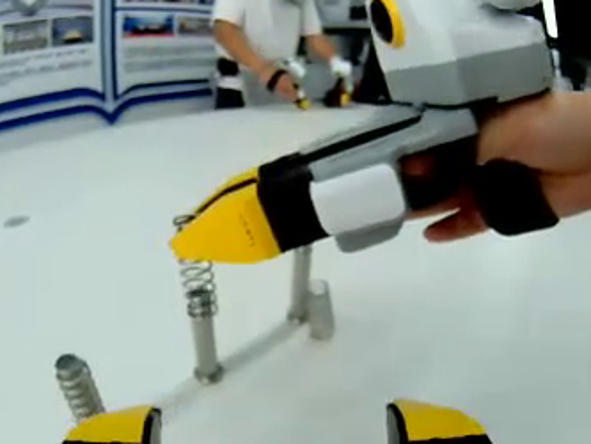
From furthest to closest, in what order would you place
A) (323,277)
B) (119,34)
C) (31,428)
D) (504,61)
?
(119,34)
(323,277)
(31,428)
(504,61)

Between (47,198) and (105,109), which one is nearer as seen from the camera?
(47,198)

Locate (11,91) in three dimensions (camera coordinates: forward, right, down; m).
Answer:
(1.518, -1.513, -0.725)

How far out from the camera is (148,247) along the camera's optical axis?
339 mm

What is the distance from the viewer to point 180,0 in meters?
2.13

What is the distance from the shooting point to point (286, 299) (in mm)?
276

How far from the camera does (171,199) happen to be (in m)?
0.46

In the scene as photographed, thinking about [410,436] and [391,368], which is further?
[391,368]

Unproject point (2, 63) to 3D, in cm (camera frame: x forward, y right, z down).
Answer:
(141.7, -153.0, -86.8)

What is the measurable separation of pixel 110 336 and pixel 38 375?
0.192ft

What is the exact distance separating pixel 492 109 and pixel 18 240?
0.44 m

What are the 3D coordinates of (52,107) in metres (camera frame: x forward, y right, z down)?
(1.751, -1.370, -0.668)

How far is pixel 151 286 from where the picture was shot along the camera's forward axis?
0.28 meters

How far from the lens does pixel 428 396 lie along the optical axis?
0.620 ft

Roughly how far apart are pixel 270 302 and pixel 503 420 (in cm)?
17.9

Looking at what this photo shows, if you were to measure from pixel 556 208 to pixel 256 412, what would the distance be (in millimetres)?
181

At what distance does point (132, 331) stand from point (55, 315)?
0.07 meters

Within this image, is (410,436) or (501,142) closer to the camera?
(410,436)

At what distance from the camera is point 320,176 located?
13.1 cm

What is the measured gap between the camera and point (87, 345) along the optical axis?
0.685 ft

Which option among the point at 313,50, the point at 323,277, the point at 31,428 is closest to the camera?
the point at 31,428

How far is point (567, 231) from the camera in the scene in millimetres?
422

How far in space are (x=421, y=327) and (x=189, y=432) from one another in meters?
0.17
